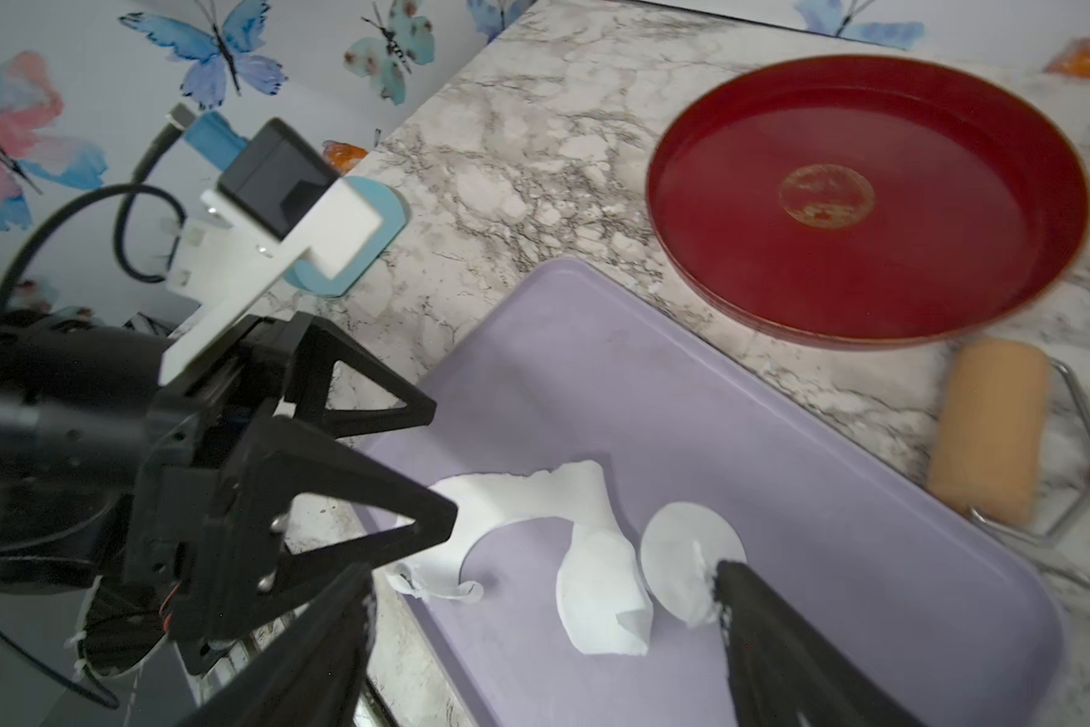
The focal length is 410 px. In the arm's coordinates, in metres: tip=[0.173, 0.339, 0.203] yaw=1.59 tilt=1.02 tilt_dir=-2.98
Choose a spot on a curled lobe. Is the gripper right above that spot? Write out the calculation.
Curled lobe: pixel (599, 577)
Where the gripper would land: (603, 610)
Error right in the image ≈ -0.001 m
Error up in the image ≈ 0.017 m
Image right, in the arm's axes = (cos(yaw), sin(yaw)) = (cos(1.59), sin(1.59)) = (-0.019, 1.000)
Image up, in the arm's axes = (-sin(yaw), cos(yaw)) = (-1.000, -0.019)
Move = error right * image right + error up * image up = -0.001 * (-0.019, 1.000) + 0.017 * (-1.000, -0.019) = (-0.017, -0.001) m
New position = tip + move = (0.173, 0.339) + (-0.017, -0.001) = (0.156, 0.338) m
Length of the move = sqrt((-0.017)^2 + (-0.001)^2) = 0.017 m
Lined up (within 0.02 m)? 0.017 < 0.02, so yes
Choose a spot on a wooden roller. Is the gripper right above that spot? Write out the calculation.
Wooden roller: pixel (988, 431)
Where the gripper would land: (603, 610)
Error right in the image ≈ 0.220 m
Error up in the image ≈ 0.080 m
Image right, in the arm's axes = (cos(yaw), sin(yaw)) = (cos(1.59), sin(1.59)) = (-0.019, 1.000)
Image up, in the arm's axes = (-sin(yaw), cos(yaw)) = (-1.000, -0.019)
Move = error right * image right + error up * image up = 0.220 * (-0.019, 1.000) + 0.080 * (-1.000, -0.019) = (-0.084, 0.218) m
New position = tip + move = (0.173, 0.339) + (-0.084, 0.218) = (0.089, 0.557) m
Length of the move = sqrt((-0.084)^2 + 0.218^2) = 0.234 m
Lined up (within 0.02 m)? 0.234 >= 0.02, so no
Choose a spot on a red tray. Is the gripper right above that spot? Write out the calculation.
Red tray: pixel (866, 202)
Where the gripper would land: (603, 610)
Error right in the image ≈ 0.240 m
Error up in the image ≈ 0.278 m
Image right, in the arm's axes = (cos(yaw), sin(yaw)) = (cos(1.59), sin(1.59)) = (-0.019, 1.000)
Image up, in the arm's axes = (-sin(yaw), cos(yaw)) = (-1.000, -0.019)
Move = error right * image right + error up * image up = 0.240 * (-0.019, 1.000) + 0.278 * (-1.000, -0.019) = (-0.283, 0.235) m
New position = tip + move = (0.173, 0.339) + (-0.283, 0.235) = (-0.110, 0.574) m
Length of the move = sqrt((-0.283)^2 + 0.235^2) = 0.368 m
Lined up (within 0.02 m)? 0.368 >= 0.02, so no
